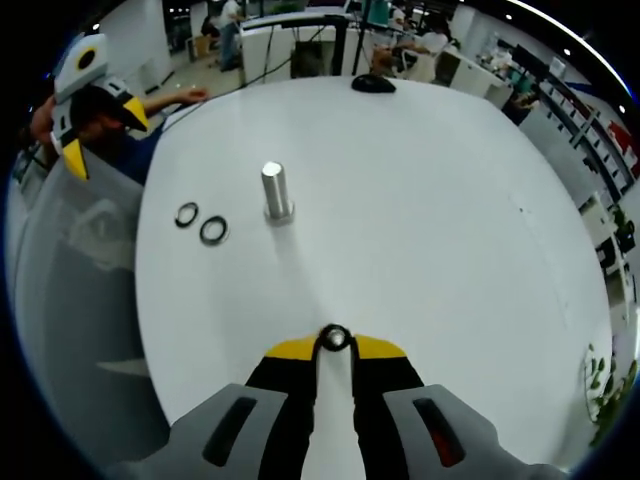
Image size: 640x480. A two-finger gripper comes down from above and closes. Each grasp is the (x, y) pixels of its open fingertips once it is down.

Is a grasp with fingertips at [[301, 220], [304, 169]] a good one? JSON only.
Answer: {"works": false, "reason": "slips"}

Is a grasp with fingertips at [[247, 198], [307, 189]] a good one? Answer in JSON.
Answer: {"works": true}

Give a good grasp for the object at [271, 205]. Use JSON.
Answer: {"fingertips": [[259, 184], [297, 199]]}

